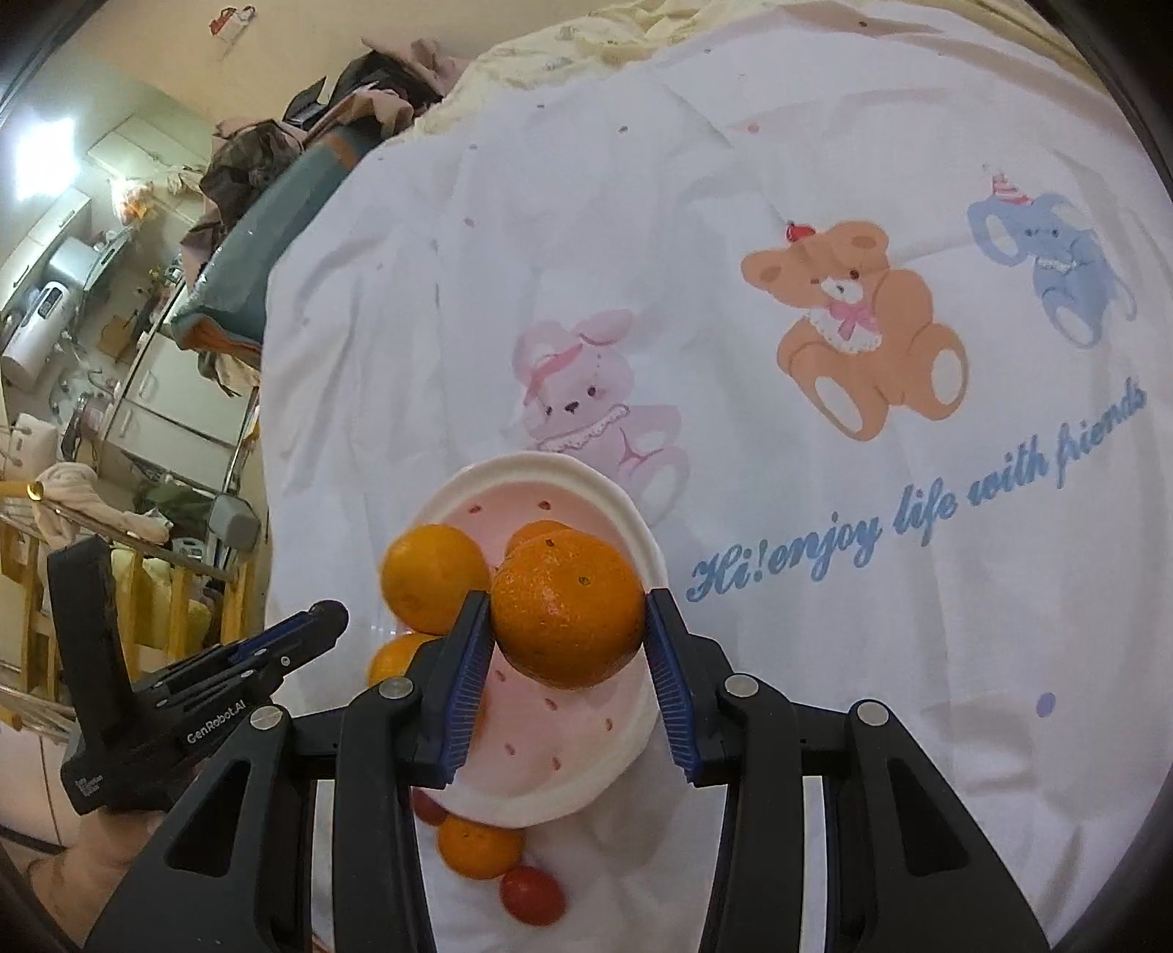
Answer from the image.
Q: The mandarin: how wide?
A: About 0.043 meters
Q: Report the depth value at the mandarin.
A: About 0.107 meters
Q: Estimate the camera's range to the small orange fruit.
A: About 0.171 meters
